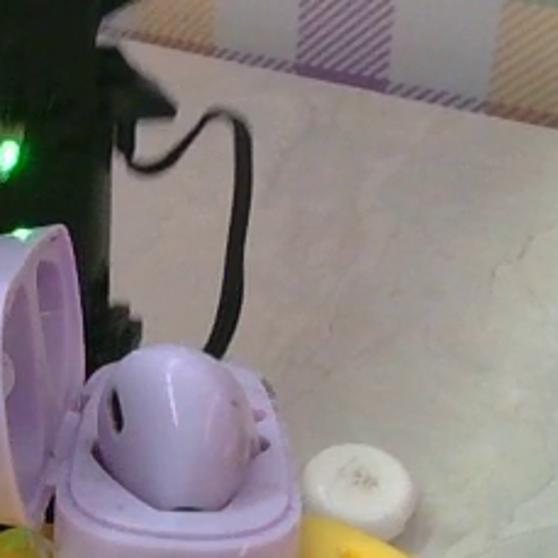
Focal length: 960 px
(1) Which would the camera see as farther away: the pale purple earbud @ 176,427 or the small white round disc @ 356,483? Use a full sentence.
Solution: Of the pale purple earbud @ 176,427 and the small white round disc @ 356,483, the one sitting further away is the small white round disc.
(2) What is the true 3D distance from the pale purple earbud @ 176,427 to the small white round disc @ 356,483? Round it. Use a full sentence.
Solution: Going straight from the pale purple earbud @ 176,427 to the small white round disc @ 356,483 covers 36 centimetres.
